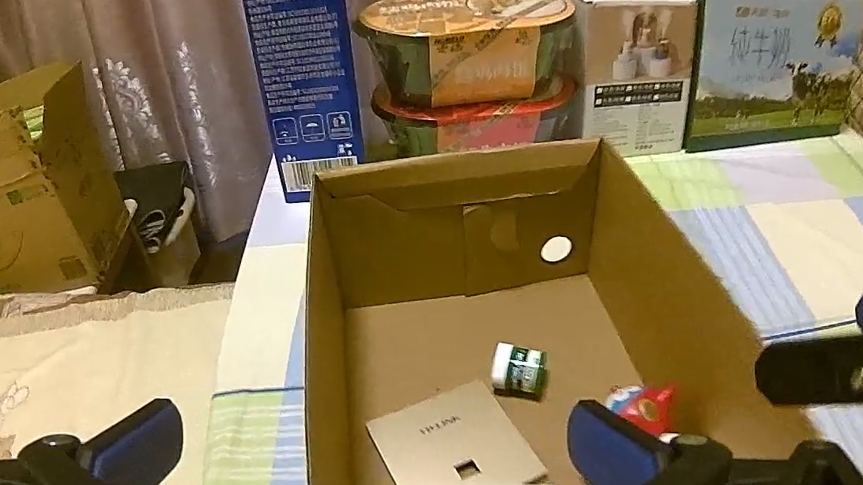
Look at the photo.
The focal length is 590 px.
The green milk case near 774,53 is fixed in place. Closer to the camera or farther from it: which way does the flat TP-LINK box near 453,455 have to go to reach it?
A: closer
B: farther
B
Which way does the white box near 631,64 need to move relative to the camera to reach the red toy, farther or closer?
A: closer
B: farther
A
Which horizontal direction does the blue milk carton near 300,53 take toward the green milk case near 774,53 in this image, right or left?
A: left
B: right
B
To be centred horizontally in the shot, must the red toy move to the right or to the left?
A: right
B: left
B
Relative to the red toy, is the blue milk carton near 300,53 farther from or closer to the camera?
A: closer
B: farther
B
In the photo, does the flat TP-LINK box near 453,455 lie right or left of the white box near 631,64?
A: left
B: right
A
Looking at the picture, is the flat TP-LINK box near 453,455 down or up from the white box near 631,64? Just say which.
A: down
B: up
A
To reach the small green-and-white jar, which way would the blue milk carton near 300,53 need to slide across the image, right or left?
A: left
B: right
B
